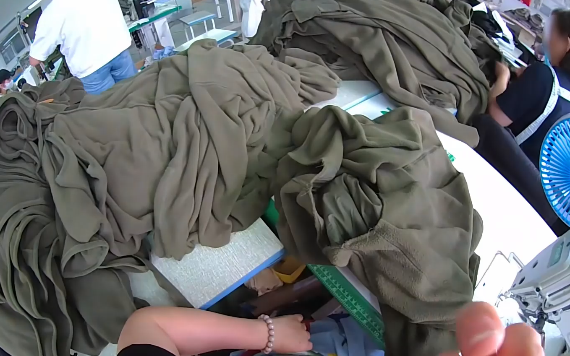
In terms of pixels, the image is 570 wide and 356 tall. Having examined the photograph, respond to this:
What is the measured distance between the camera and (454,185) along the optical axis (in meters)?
0.411

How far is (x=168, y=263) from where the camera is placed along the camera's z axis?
40.7cm

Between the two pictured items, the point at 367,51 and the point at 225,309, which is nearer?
the point at 367,51

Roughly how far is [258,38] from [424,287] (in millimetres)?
992

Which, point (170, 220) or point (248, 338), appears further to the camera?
point (170, 220)

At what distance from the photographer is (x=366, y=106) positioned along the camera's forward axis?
650mm

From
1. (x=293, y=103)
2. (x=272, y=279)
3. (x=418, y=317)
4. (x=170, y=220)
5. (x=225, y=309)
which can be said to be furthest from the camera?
(x=272, y=279)

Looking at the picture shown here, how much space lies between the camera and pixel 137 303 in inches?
13.59

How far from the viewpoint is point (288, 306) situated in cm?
102.7

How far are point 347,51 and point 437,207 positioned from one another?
52.5 cm

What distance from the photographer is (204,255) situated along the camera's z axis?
16.30 inches

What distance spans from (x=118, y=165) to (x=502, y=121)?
3.397 ft

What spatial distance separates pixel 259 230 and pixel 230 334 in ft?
0.601

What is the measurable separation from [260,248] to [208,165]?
0.160 metres

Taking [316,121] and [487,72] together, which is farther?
[487,72]

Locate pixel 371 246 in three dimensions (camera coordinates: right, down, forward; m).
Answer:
(0.096, 0.075, 0.270)

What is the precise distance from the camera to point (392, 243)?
10.49 inches

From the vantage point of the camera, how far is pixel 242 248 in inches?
16.58

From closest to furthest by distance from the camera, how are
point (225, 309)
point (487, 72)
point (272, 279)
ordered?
point (225, 309), point (272, 279), point (487, 72)

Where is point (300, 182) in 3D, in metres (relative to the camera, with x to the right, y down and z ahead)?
(0.019, 0.005, 0.332)

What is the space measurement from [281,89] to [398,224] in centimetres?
36.6

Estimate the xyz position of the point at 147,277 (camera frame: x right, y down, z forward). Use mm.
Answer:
(-248, 169, 391)

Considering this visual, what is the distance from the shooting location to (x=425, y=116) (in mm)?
564
